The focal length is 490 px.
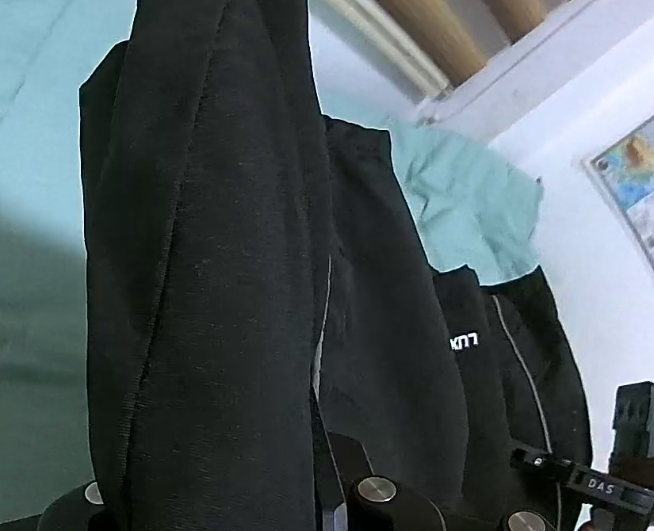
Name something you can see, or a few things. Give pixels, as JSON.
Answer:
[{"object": "large black garment", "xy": [383, 283]}]

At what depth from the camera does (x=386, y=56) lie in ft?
3.223

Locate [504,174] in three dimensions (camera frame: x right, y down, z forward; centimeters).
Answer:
(40.7, -20.2, 105.3)

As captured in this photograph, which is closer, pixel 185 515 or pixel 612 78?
pixel 185 515

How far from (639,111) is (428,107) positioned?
21.96 inches

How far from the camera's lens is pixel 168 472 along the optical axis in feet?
0.208

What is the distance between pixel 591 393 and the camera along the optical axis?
988 mm

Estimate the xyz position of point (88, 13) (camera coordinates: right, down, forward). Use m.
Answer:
(-0.306, -0.342, 0.539)

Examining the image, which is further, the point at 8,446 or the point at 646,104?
the point at 646,104

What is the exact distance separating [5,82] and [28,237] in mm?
192

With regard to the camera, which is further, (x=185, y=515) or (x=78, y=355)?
(x=78, y=355)

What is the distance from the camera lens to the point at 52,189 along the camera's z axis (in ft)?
1.274

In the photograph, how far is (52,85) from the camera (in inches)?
17.64

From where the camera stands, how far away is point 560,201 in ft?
3.723

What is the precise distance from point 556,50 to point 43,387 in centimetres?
120.5

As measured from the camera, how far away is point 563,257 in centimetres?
110.9

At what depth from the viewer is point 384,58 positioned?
98.4cm

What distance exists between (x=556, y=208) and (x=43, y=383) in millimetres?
1171
